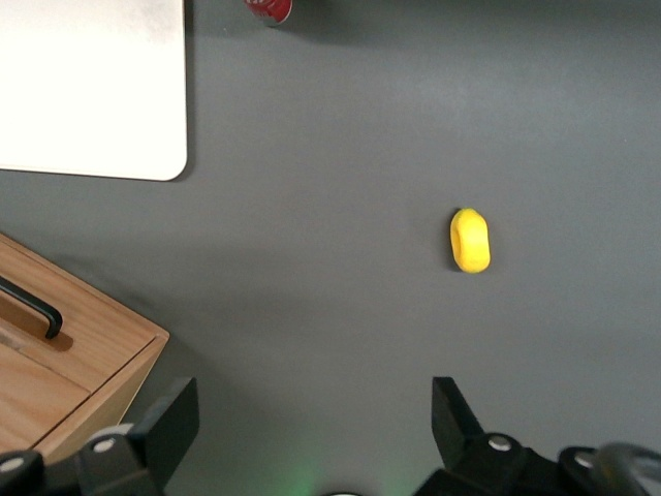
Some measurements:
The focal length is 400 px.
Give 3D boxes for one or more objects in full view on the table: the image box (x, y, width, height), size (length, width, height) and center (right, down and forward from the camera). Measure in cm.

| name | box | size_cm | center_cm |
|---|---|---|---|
| yellow toy | [450, 208, 41, 66] | [7.9, 4.2, 5.2] | [17.6, -1.1, 51.3] |

